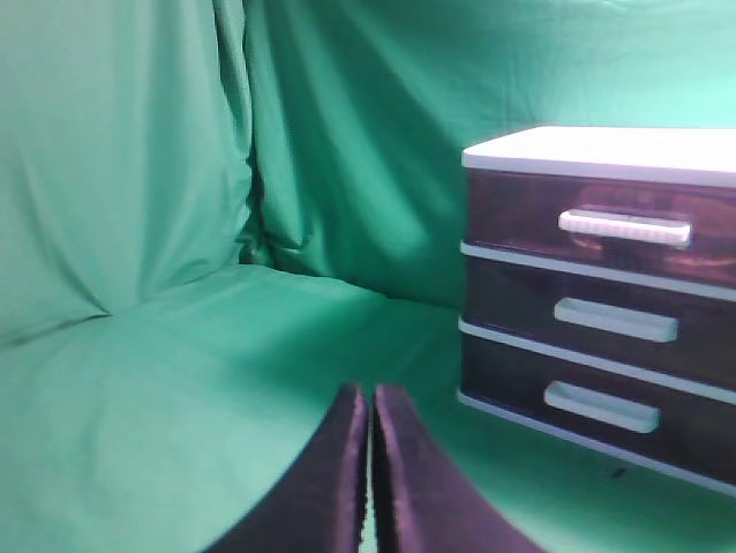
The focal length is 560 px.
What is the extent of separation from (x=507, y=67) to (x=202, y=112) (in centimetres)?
53.8

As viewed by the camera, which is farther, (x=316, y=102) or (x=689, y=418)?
(x=316, y=102)

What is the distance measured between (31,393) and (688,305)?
0.77 m

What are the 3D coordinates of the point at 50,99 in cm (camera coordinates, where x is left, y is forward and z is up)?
(45.4, 80.9, 25.3)

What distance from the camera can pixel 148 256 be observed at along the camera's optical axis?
3.260ft

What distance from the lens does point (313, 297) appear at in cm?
99.1

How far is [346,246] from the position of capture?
1028 mm

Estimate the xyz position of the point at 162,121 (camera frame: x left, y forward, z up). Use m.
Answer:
(0.345, 0.946, 0.259)

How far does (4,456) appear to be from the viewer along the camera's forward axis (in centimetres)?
63.2

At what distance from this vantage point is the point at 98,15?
2.712 ft

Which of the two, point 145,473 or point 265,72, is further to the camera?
point 265,72

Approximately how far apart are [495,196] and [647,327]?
18.3cm

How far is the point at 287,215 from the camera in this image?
3.589 ft

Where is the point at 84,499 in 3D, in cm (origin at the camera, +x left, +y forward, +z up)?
(27.4, 56.2, -21.5)

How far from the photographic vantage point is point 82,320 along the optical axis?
3.101ft

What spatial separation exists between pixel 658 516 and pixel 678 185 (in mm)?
281

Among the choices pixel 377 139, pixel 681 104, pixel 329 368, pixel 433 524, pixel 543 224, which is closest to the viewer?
pixel 433 524

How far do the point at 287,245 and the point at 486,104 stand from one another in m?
0.51

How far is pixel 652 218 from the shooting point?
47.9 centimetres

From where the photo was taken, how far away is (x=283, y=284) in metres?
1.06

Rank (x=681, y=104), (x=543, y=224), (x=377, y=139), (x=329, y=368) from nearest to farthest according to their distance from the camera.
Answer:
1. (x=543, y=224)
2. (x=681, y=104)
3. (x=329, y=368)
4. (x=377, y=139)

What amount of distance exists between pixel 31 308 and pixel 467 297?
66.5cm
